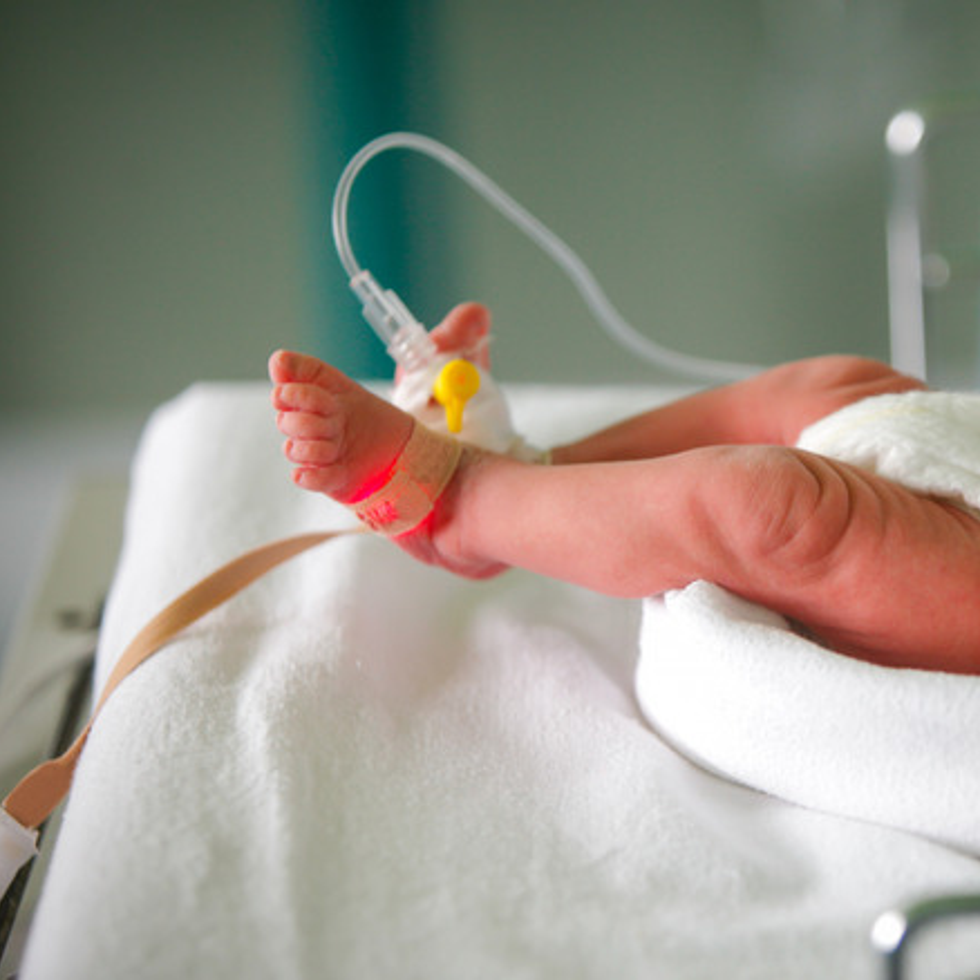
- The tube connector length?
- 2.9 centimeters.
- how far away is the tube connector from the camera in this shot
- 55.1 centimeters.
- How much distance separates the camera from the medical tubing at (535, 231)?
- 57.7 centimeters.
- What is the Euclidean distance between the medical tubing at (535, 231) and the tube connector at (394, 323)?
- 4.9 centimeters.
